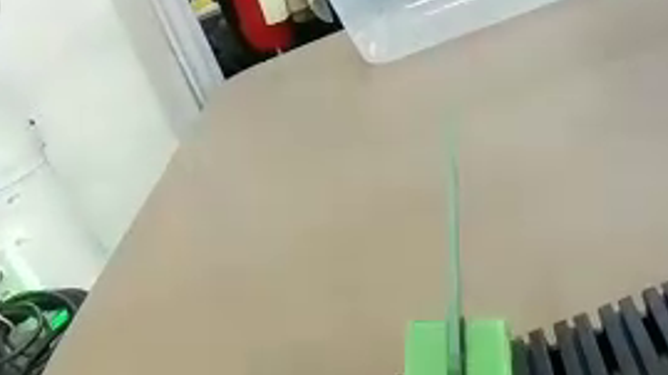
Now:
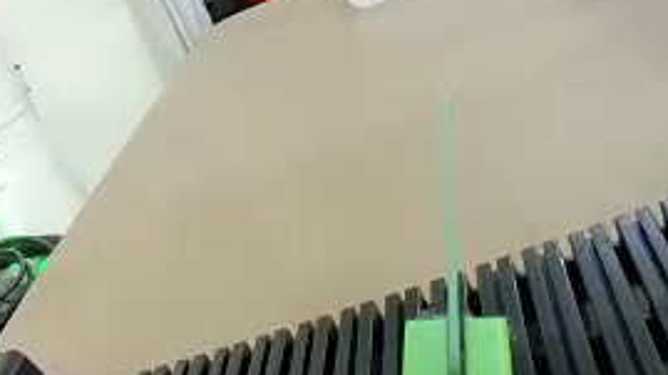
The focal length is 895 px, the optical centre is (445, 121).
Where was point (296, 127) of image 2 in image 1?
[318, 189]
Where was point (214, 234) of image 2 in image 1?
[242, 299]
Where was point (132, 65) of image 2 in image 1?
[142, 114]
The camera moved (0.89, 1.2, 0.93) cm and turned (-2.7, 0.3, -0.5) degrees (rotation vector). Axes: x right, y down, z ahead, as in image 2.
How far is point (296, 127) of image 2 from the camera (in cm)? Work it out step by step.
Match in image 1: (318, 189)
Lens distortion: small
Corrected for the turn = (318, 189) rotated by (2.7, -0.3, 0.5) degrees = (313, 146)
Parallax in y = 146 - 127 = 19 px
Pixels from centre = 146 - 121 = 25 px
Depth = (focal length · move down - pixels from centre · move ahead) / parallax = (895 · 1.2 - 25 · 0.93) / 19 = (1074 - 23.25) / 19 = 1050.75 / 19 = 55.3 cm
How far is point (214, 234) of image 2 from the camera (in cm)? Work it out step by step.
Match in image 1: (242, 299)
Lens distortion: too large to triangulate
Estimated depth ≈ 44.2 cm
